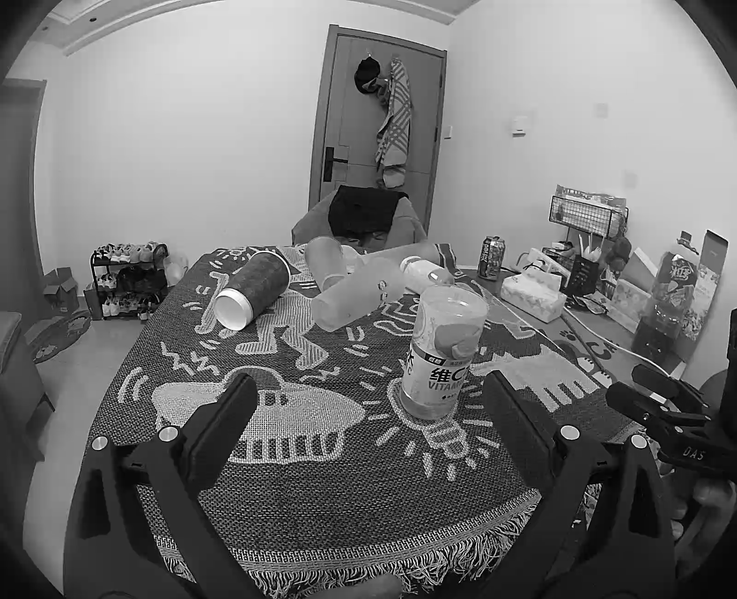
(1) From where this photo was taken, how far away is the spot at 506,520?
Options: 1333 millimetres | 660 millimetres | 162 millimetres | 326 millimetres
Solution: 162 millimetres
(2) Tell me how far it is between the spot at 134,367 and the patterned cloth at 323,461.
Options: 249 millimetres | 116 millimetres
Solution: 249 millimetres
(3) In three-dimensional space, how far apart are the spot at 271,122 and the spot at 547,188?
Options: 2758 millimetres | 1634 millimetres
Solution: 1634 millimetres
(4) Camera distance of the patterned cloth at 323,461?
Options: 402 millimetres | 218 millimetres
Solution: 218 millimetres
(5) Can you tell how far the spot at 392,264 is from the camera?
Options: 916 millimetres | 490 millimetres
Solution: 490 millimetres
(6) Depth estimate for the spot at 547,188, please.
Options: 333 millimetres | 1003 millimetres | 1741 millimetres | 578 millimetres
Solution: 1003 millimetres
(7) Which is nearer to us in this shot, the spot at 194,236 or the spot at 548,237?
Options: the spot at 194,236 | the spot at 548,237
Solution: the spot at 548,237
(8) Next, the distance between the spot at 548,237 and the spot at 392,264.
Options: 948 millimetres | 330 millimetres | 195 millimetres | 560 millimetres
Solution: 948 millimetres
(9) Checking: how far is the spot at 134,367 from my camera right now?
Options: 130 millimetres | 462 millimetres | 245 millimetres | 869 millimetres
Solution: 245 millimetres
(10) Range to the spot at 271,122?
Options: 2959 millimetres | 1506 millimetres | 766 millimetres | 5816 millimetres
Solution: 1506 millimetres
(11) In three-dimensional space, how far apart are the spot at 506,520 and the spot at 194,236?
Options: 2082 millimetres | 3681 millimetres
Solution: 2082 millimetres
